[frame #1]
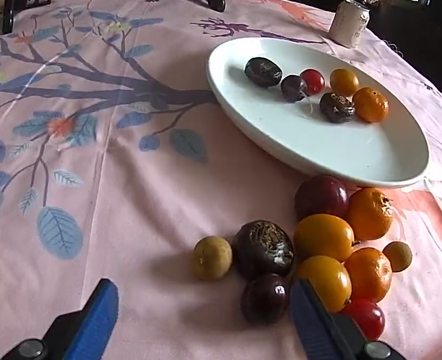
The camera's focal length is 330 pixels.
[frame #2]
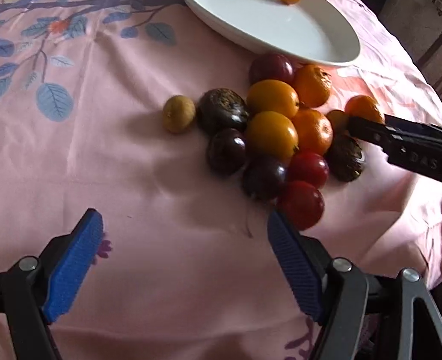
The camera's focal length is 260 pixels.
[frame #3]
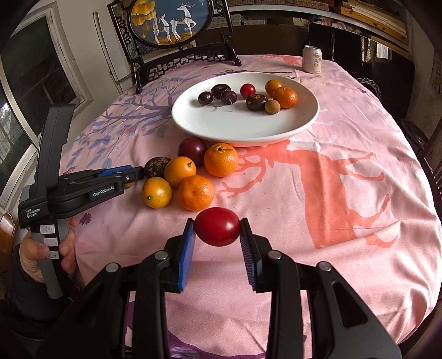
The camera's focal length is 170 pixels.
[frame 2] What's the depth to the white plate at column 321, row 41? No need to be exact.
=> 12 inches
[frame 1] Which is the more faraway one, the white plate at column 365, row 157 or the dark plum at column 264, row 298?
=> the white plate
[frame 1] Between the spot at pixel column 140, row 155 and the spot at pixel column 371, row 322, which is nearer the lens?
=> the spot at pixel column 371, row 322
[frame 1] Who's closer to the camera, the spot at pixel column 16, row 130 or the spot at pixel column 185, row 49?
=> the spot at pixel column 16, row 130
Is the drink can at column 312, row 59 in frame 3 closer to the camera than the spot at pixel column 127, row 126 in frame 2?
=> no
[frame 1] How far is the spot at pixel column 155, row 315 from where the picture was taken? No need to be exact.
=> 7 inches
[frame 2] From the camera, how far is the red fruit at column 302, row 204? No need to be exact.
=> 6 inches
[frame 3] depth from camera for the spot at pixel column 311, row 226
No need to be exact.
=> 6 inches
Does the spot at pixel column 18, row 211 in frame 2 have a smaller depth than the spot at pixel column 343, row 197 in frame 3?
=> yes
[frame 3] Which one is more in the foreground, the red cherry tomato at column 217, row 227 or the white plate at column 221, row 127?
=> the red cherry tomato
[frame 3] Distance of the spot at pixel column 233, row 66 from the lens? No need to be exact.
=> 19 inches
